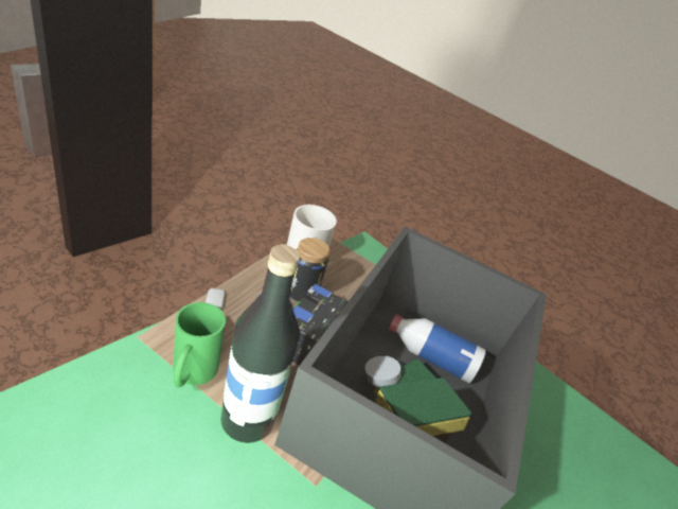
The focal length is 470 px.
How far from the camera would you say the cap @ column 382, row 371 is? Roughly 71.8 cm.
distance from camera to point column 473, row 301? Roughly 82.5 cm.
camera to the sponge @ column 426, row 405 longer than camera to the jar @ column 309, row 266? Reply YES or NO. NO.
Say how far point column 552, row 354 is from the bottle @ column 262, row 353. Roughly 208.8 cm.
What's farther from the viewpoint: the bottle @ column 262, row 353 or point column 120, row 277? Point column 120, row 277.
